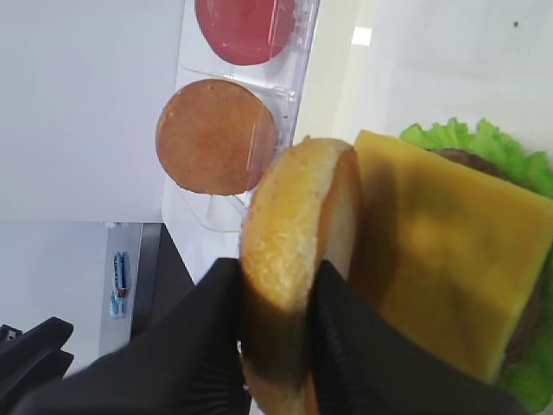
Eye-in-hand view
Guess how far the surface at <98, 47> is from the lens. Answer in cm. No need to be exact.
68
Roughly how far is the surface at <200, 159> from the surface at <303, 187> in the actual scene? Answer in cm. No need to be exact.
24
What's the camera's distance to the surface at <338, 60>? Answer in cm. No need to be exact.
27
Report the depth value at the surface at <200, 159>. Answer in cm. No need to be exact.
34
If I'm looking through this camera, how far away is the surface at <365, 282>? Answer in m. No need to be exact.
0.17
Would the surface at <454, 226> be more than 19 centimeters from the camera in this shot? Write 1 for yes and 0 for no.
0
